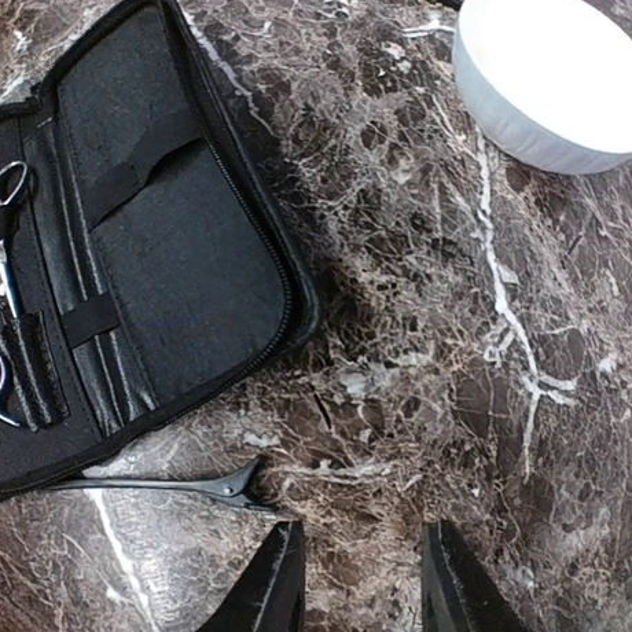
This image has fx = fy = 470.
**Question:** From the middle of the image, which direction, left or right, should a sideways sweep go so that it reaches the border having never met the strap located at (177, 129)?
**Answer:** right

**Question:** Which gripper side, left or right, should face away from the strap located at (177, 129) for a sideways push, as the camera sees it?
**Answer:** right

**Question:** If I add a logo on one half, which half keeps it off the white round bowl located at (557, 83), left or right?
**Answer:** left

